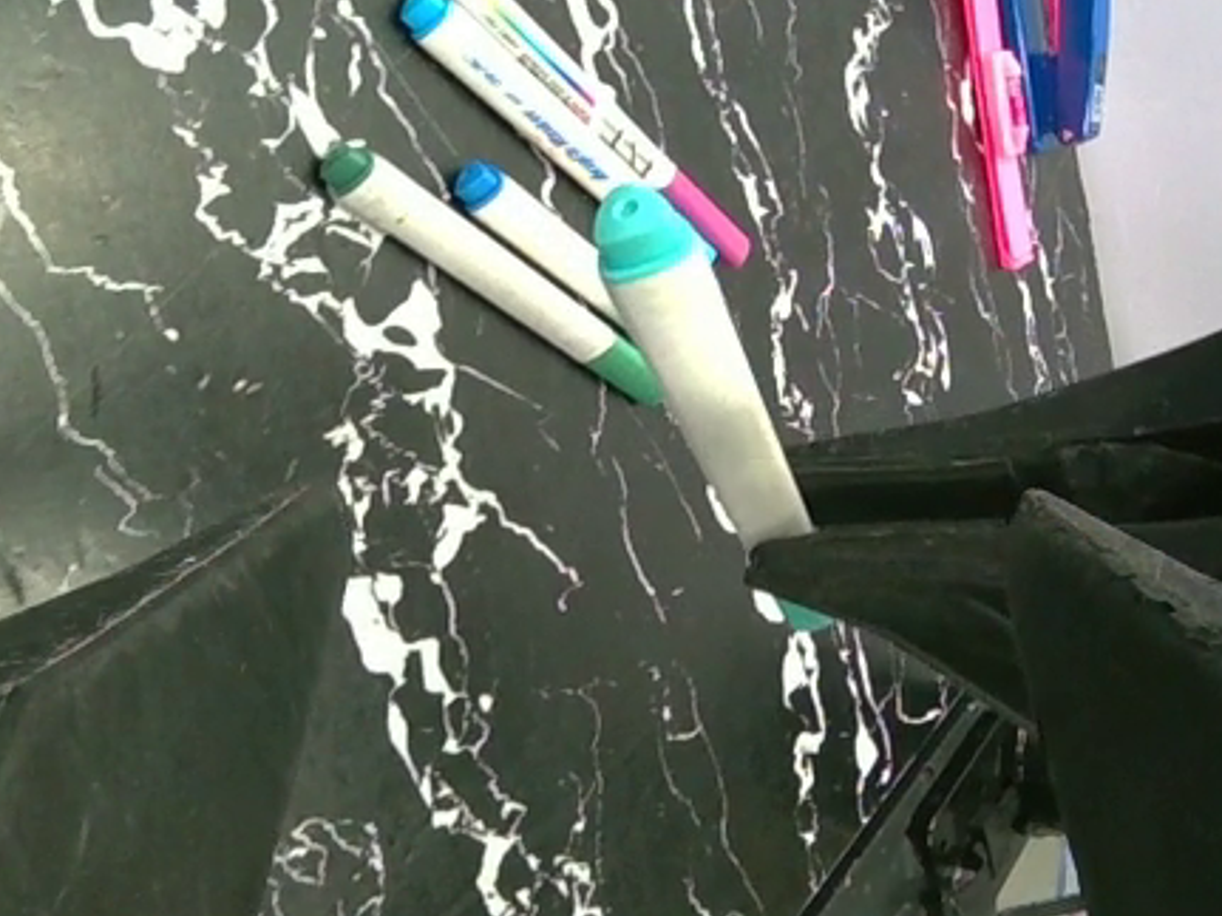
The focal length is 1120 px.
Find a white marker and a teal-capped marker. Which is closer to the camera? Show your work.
White marker: at (404, 211), depth ≈ 25.7 cm
Teal-capped marker: at (656, 267), depth ≈ 13.6 cm
Depths: 13.6 < 25.7
Closer: teal-capped marker
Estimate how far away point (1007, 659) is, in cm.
19.2
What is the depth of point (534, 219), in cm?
28.9
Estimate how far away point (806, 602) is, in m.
0.197
